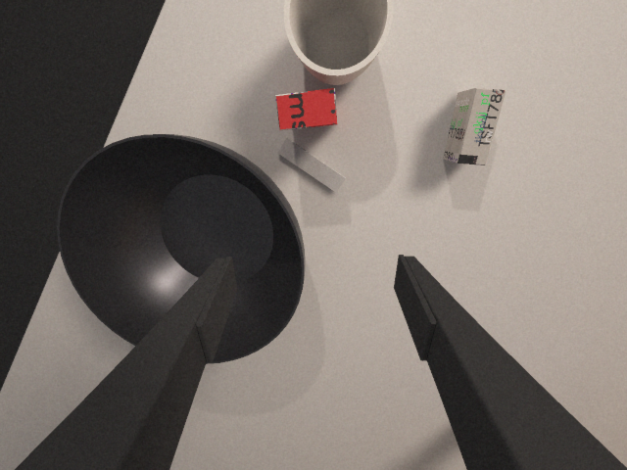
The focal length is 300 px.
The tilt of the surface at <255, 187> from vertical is 47 deg.
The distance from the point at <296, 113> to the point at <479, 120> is 0.153 m.
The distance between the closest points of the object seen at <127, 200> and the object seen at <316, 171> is 0.033 m.
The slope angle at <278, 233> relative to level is 43 deg.
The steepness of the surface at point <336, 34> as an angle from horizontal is 0 deg.
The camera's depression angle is 69 deg.
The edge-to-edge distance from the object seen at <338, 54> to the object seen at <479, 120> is 0.084 m.
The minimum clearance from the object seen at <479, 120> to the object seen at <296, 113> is 0.108 m.
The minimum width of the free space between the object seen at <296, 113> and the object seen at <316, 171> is 0.009 m.
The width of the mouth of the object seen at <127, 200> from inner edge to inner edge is 0.212 m.
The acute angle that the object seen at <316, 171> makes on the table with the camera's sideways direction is 33 deg.
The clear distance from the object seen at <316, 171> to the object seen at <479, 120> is 0.098 m.
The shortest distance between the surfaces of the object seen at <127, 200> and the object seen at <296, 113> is 0.034 m.
